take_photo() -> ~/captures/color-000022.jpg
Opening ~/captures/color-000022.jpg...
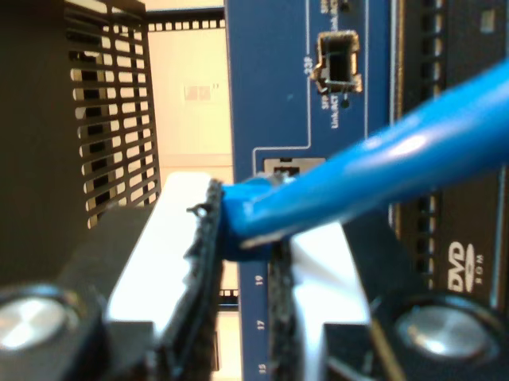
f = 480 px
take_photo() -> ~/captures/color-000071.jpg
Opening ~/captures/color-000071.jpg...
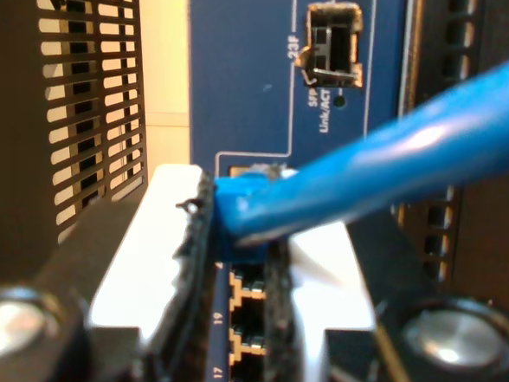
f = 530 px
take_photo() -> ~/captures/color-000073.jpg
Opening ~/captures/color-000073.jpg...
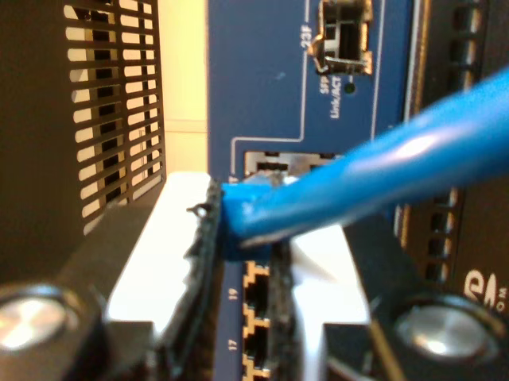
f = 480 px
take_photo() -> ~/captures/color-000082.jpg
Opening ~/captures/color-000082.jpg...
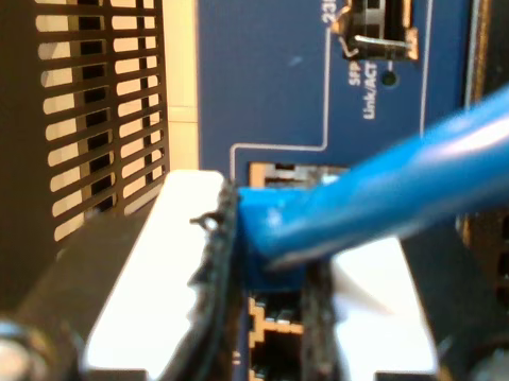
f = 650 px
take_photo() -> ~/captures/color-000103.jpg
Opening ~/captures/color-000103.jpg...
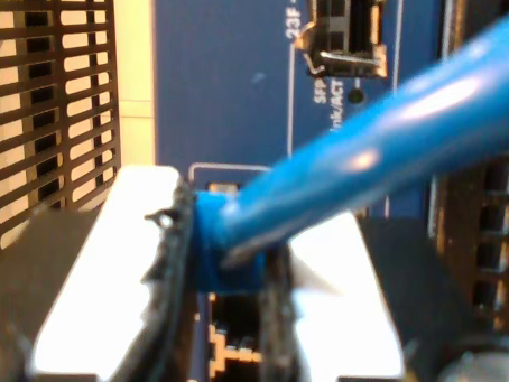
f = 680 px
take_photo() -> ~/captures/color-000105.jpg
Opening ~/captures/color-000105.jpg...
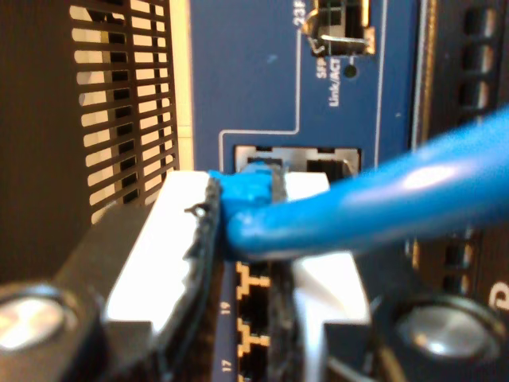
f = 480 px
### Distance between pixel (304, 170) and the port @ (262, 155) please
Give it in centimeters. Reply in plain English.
approx 0.9cm

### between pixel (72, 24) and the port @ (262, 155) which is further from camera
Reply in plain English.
Pixel (72, 24) lies farther out.

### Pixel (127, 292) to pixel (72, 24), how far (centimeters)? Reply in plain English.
Straight line: 29.3cm.

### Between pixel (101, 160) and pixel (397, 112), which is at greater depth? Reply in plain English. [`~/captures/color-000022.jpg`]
Pixel (101, 160), it's more distant.

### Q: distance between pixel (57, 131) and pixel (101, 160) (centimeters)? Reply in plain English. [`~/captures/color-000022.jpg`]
Straight line: 6.8cm.

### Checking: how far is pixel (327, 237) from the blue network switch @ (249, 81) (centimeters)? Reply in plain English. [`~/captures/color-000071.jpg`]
4.0cm or so.

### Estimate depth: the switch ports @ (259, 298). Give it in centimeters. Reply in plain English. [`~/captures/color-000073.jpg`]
About 12.1cm from the camera.

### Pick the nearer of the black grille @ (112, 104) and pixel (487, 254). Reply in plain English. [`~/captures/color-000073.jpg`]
pixel (487, 254)

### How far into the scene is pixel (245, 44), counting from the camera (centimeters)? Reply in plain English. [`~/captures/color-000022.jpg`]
Looks like 13.1cm.

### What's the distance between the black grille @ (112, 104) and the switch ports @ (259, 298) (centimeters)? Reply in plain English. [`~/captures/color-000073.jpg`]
Looks like 31.3cm.

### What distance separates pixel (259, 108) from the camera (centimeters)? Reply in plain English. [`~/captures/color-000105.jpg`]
Depth: 9.6cm.

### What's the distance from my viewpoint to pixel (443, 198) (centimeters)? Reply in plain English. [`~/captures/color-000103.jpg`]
It's about 9.8cm away.

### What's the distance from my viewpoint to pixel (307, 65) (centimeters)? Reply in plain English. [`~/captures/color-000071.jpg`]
Approximately 10.6cm.

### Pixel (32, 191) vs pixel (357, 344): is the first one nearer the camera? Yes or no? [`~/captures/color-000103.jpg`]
no

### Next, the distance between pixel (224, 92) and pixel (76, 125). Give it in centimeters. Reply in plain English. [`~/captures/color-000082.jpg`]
Approximately 28.8cm.

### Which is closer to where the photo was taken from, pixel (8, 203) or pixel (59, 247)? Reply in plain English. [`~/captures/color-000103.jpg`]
Pixel (59, 247) sits closer.

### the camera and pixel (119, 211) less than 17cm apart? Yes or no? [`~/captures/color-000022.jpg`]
yes

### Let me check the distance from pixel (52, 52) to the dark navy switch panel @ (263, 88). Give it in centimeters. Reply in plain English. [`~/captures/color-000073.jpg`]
25.0cm

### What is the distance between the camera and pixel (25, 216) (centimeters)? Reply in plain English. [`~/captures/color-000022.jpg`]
Pixel (25, 216) sits about 29.7cm away.

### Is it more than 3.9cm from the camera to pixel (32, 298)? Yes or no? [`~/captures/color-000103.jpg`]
yes

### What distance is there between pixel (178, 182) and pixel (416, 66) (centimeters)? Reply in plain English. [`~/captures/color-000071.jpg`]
Roughly 4.9cm.

